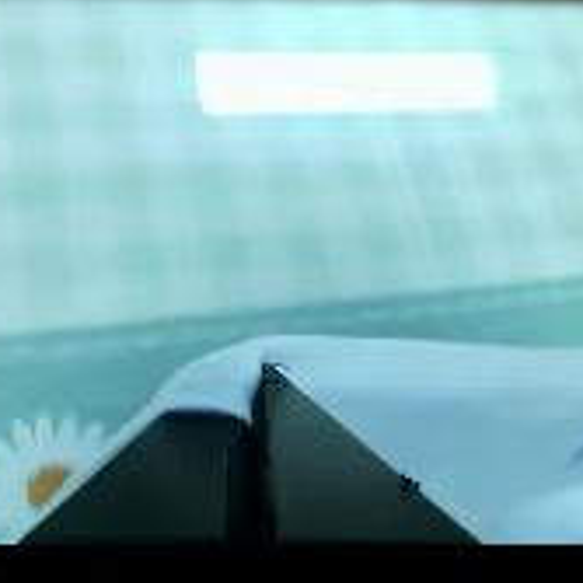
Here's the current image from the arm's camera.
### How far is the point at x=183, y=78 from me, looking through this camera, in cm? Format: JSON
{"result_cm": 79.8}

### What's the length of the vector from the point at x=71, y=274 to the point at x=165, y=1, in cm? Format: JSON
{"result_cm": 32.0}

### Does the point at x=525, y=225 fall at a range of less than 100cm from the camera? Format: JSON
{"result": true}

